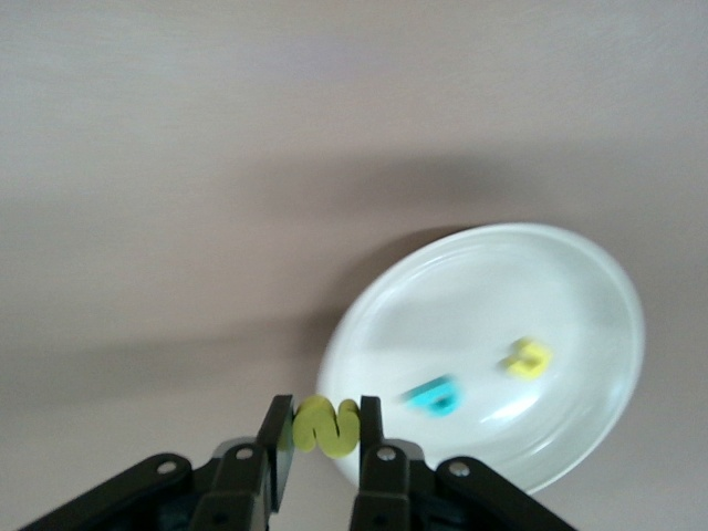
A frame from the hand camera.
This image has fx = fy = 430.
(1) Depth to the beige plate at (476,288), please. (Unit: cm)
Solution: Looks like 25.6 cm.
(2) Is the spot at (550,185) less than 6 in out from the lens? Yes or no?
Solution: no
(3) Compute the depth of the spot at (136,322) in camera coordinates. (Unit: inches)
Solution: 9.5 in.
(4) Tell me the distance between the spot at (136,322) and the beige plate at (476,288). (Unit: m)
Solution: About 0.198 m.
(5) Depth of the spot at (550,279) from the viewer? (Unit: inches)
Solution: Somewhere near 10.2 in.
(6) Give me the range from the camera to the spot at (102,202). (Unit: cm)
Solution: The depth is 22.0 cm.
